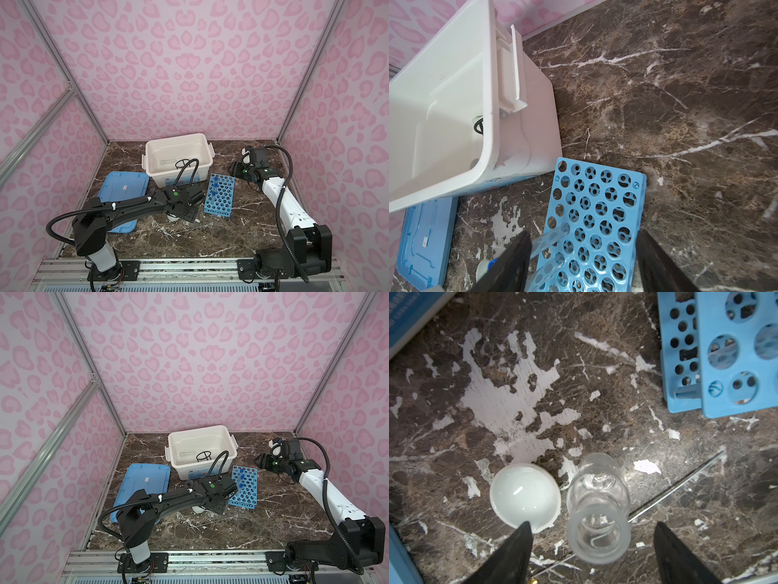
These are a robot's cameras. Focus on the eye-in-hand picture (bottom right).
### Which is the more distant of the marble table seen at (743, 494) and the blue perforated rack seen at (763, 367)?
marble table

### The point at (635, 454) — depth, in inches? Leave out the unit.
6.2

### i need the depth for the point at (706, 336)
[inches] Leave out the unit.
3.3

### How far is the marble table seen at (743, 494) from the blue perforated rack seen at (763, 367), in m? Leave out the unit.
0.128

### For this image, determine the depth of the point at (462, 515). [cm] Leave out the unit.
18.9

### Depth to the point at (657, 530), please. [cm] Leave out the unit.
8.8

